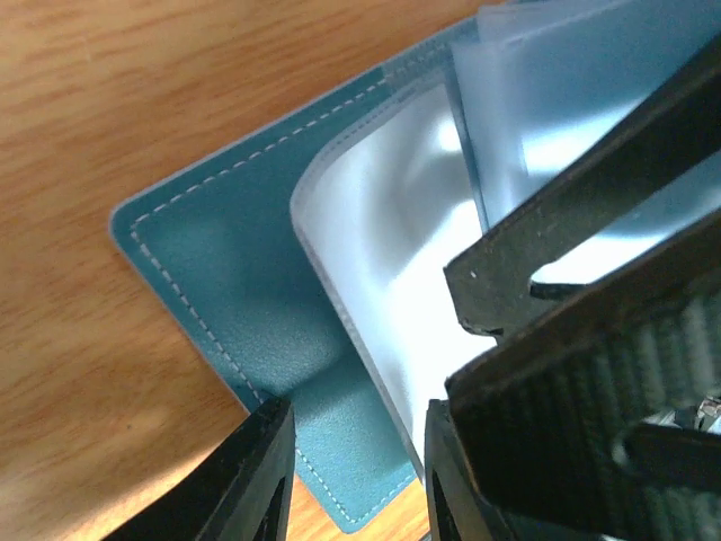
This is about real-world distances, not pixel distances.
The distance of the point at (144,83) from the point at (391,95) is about 46 mm.
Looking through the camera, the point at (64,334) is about 74 mm away.
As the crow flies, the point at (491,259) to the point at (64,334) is 74 mm.
